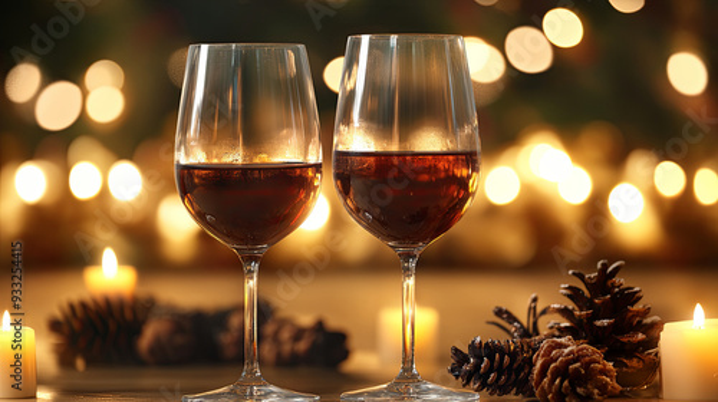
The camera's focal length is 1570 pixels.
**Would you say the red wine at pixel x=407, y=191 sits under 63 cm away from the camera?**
No.

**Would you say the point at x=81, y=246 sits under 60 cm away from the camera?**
No.

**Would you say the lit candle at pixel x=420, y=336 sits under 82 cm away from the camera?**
No.

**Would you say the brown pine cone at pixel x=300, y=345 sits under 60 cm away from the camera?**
No.

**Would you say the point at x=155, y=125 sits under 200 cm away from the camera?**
Yes.

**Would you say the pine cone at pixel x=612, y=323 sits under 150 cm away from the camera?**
Yes.

